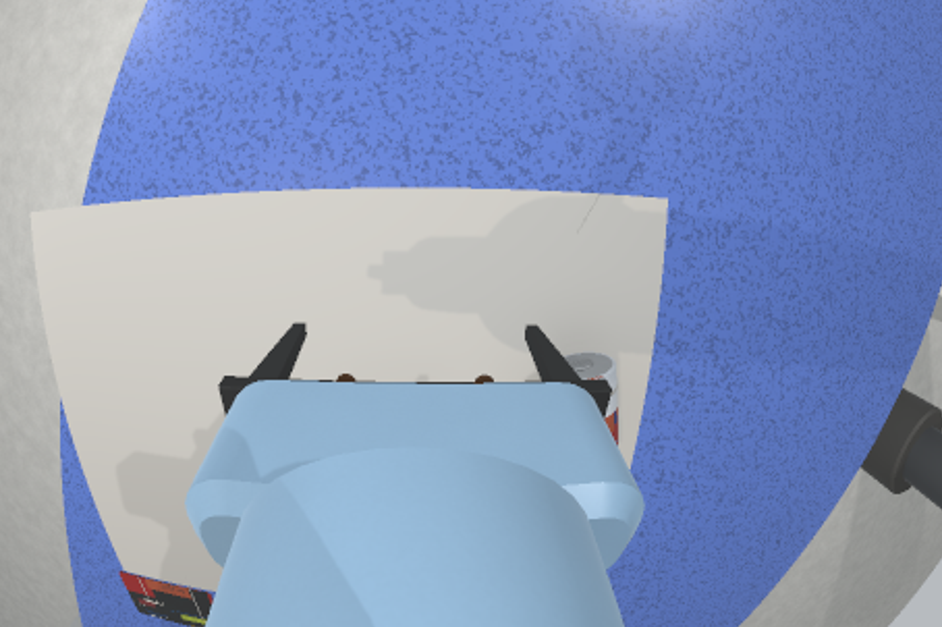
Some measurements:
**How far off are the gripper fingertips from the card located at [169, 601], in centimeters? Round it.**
33 cm

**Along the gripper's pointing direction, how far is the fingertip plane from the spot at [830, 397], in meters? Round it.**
0.04 m

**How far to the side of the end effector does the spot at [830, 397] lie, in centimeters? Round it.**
right: 29 cm

